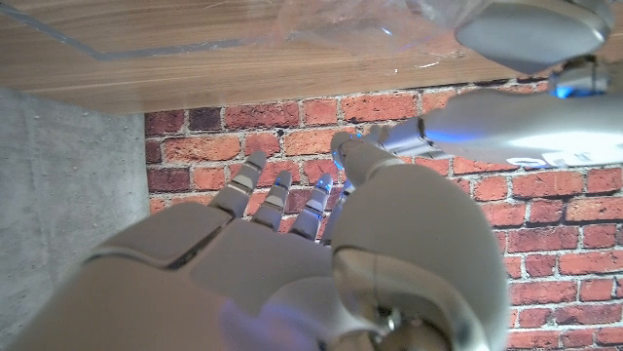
<question>Is pixel (508,223) further away from the camera than pixel (438,131)? Write 1 for yes and 0 for no.</question>
<answer>1</answer>
<question>Is pixel (94,218) further away from the camera than pixel (129,217)? Write 1 for yes and 0 for no.</question>
<answer>0</answer>
<question>Pixel (522,247) — depth? [cm]</question>
<answer>The depth is 57.7 centimeters.</answer>
<question>Give the depth of pixel (303,193) relative to the camera. [cm]</question>
<answer>I'd estimate 57.1 centimeters.</answer>
<question>Give me the range from the camera to pixel (506,79). [cm]</question>
<answer>It's 53.7 centimeters away.</answer>
